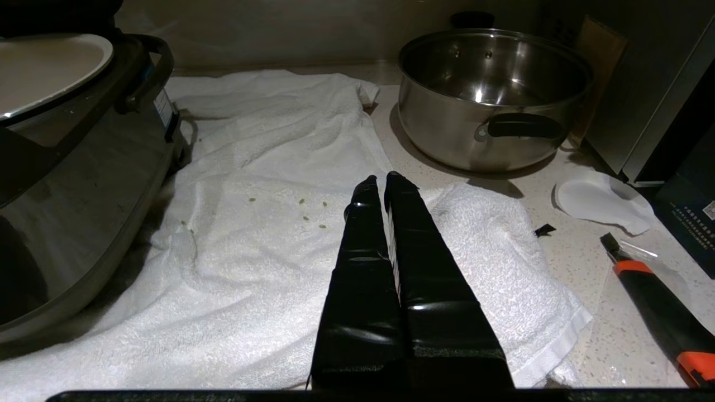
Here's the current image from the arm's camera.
Q1. Of point 134,280 and point 565,197, which is a longer way from the camera?
A1. point 565,197

Q2. Compared with point 211,48, is point 616,105 closer to the camera? Reply YES or NO.
A2. YES

Q3. Give an estimate of the distance between point 211,48 and point 616,105. Give it in cm. Just the number.
A3. 66.4

Q4. Need depth of point 655,62 from the camera. Give it in cm. Just the number.
A4. 39.8

Q5. how far point 134,280 from point 182,198
Give it in cm. Just the number.
A5. 11.4

Q6. How far into the scene is point 182,198, counting from the camera in cm? Just the number.
A6. 44.0

Q7. Distance of point 528,201 from the lens in cm? Just the number.
A7. 45.7

Q8. Measure point 565,197 to point 528,201, straight line. Give it in cm. Just the number.
A8. 4.8

